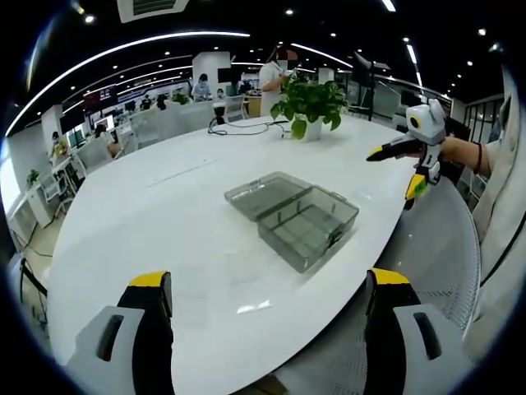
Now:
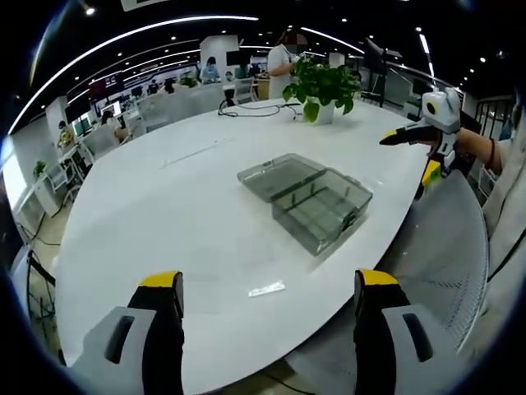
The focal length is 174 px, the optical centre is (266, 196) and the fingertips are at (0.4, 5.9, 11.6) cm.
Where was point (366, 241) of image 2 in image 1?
[353, 255]
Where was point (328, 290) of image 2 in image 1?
[314, 307]
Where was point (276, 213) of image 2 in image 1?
[262, 232]
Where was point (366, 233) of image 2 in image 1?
[353, 247]
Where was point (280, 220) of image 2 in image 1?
[266, 239]
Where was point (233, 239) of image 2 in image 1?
[219, 257]
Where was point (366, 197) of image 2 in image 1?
[352, 213]
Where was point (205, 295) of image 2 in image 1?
[194, 311]
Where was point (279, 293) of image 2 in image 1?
[265, 310]
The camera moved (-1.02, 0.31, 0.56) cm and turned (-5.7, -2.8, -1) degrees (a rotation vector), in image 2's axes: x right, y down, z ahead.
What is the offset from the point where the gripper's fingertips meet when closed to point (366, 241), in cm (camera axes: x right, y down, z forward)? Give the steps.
Same point in image 1: (353, 255)
Lens distortion: too large to triangulate
Depth by eye ~ 26.1 cm
Right of the camera ~ 17.4 cm
Down from the camera ~ 7.8 cm
Offset = (right, down, depth) - fingertips = (17.4, 7.8, 26.1) - (0.4, 5.9, 11.6) = (17.0, 1.9, 14.5) cm
Between the fingers? no
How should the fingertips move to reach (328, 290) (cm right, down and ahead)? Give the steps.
Same point in image 1: (314, 307)
Lens distortion: too large to triangulate
Depth by eye ~ 20.5 cm
Right of the camera ~ 8.5 cm
Down from the camera ~ 13.1 cm
Offset = (right, down, depth) - fingertips = (8.5, 13.1, 20.5) - (0.4, 5.9, 11.6) = (8.1, 7.2, 8.9) cm
Between the fingers? no
